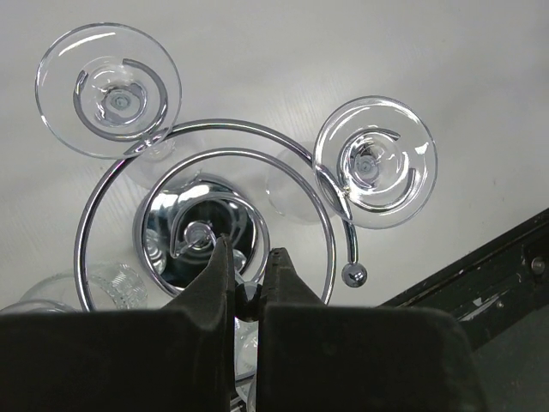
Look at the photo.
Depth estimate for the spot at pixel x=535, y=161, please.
around 55.9 cm
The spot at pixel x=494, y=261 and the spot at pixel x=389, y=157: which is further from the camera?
the spot at pixel x=494, y=261
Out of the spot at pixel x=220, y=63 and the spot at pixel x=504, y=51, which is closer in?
the spot at pixel x=220, y=63
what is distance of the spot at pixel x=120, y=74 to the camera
around 17.5 cm
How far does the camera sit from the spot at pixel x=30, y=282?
around 36.4 cm
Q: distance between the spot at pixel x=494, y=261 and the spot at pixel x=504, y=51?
around 33.7 cm
